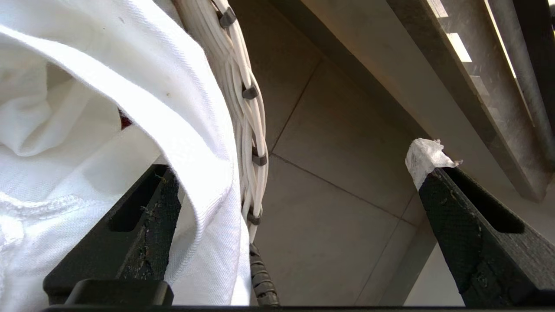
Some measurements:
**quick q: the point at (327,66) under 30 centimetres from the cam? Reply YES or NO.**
NO.

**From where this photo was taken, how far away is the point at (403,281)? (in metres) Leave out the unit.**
0.998

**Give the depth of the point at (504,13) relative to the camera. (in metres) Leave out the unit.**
0.321

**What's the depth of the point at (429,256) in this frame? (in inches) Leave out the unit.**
38.2

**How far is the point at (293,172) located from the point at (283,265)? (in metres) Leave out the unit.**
0.243

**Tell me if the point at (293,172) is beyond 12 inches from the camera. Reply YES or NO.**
YES.

